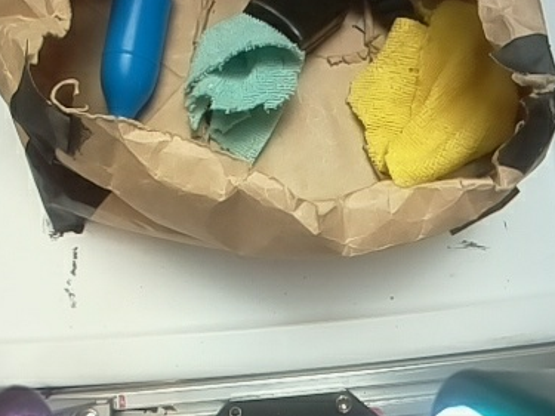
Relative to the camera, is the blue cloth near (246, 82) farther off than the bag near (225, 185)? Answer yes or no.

Yes

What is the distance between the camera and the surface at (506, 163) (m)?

0.204 m

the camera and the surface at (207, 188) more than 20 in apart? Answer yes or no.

No

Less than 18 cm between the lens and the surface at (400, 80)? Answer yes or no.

No

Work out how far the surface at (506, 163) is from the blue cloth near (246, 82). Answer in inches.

5.4 in

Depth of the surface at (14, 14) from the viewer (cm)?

20.0 cm

